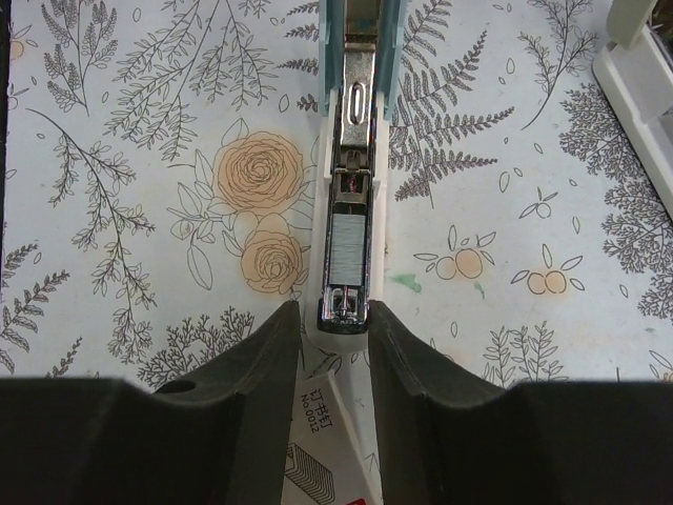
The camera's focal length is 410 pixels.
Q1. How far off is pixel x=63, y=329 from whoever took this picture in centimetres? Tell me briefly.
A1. 16.7 cm.

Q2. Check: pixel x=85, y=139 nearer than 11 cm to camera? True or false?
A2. false

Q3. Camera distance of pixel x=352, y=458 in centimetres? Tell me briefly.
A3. It's 13.9 cm away.

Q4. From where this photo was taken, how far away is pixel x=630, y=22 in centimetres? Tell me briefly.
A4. Approximately 16.6 cm.

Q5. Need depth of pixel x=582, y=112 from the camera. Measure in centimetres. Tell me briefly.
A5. Approximately 18.9 cm.

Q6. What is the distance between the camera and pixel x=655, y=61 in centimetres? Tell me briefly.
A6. 16.5 cm or so.

